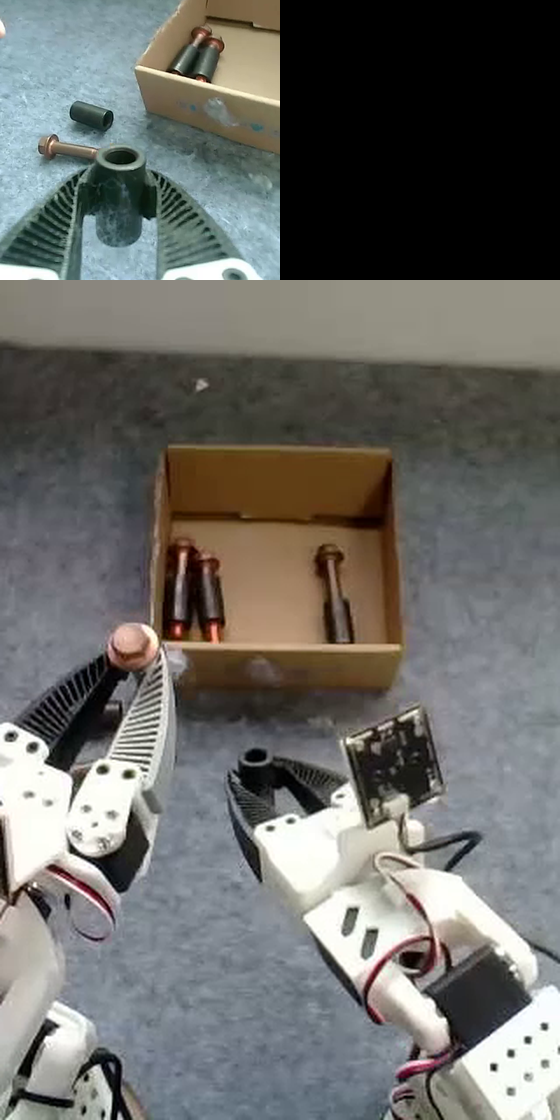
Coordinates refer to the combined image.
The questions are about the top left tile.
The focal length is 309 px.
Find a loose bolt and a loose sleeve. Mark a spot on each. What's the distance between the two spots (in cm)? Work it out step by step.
Loose bolt: at (66, 148), depth ≈ 24.4 cm
Loose sleeve: at (91, 116), depth ≈ 25.4 cm
Offset across the image ≈ 3.1 cm
Depth offset = 25.4 − 24.4 = 1.0 cm
Total distance = √(offset across the image² + depth offset²) = √(3.1² + 1.0²) = 3.3 cm
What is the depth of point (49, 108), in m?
0.290
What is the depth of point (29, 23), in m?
0.392
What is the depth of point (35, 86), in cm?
31.4
